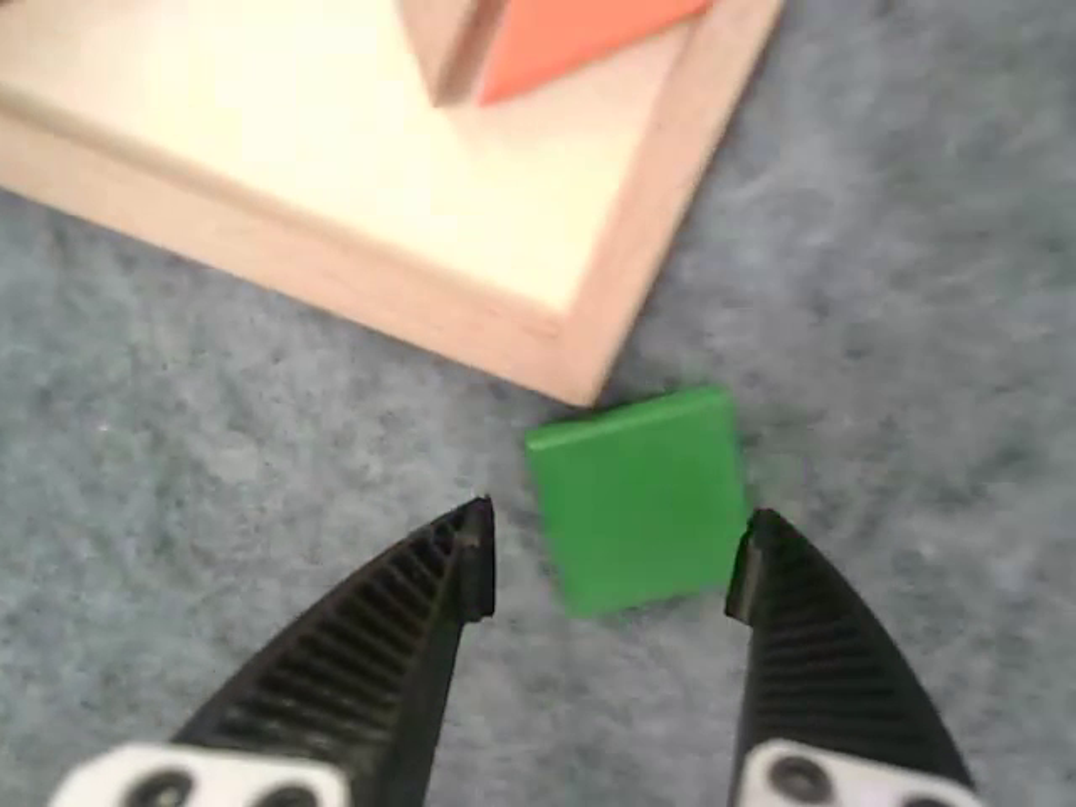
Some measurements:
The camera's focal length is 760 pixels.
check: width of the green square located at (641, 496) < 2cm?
no

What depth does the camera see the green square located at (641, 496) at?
12.8cm

